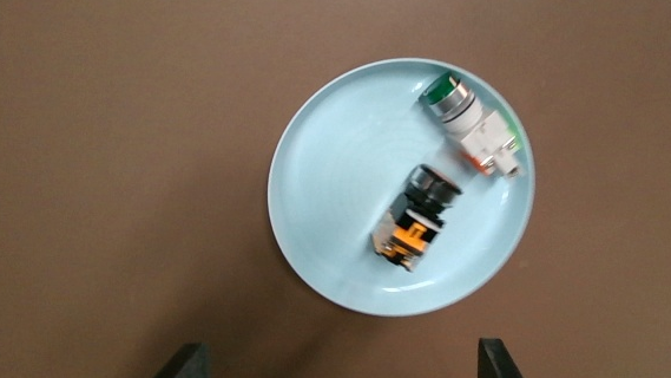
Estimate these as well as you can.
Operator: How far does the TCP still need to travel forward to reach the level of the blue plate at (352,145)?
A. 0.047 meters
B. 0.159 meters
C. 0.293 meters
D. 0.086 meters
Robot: B.
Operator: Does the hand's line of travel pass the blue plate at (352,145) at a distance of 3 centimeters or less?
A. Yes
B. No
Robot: B.
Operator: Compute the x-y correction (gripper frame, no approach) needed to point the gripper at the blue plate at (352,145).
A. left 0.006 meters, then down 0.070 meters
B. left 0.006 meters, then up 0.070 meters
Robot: B.
